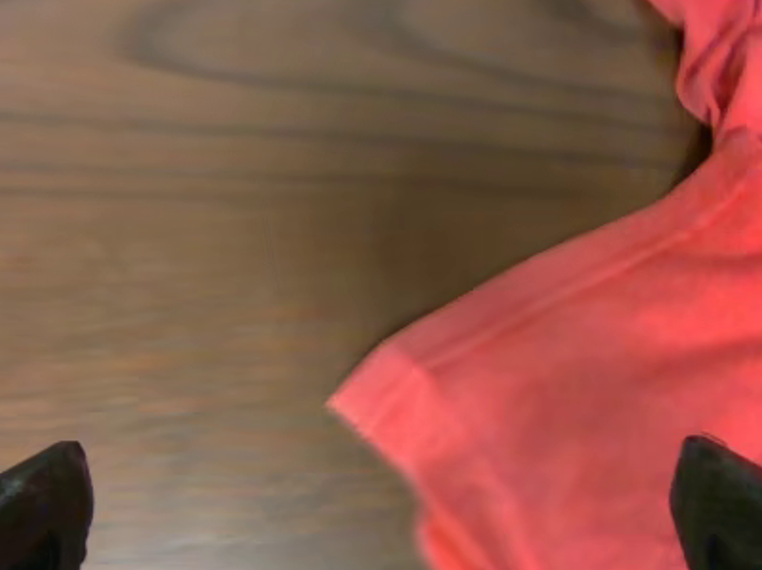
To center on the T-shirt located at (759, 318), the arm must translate right.
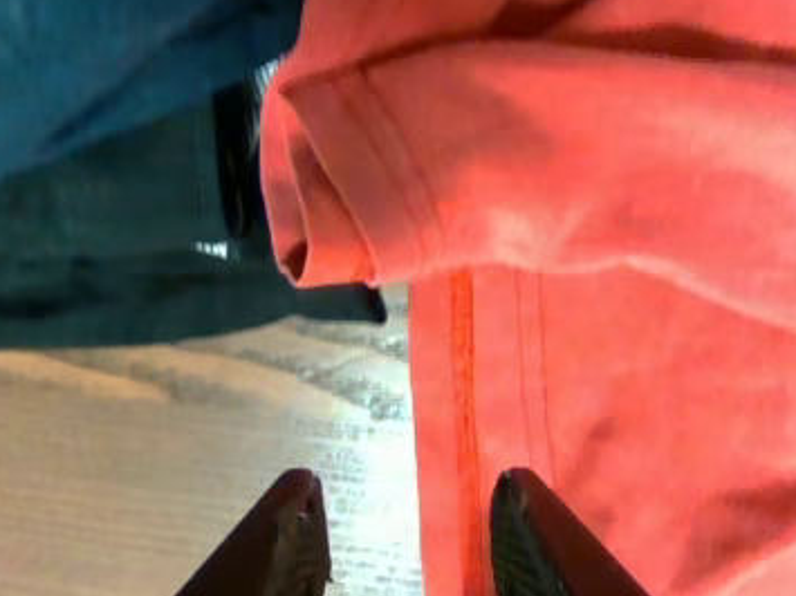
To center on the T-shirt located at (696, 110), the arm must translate right.
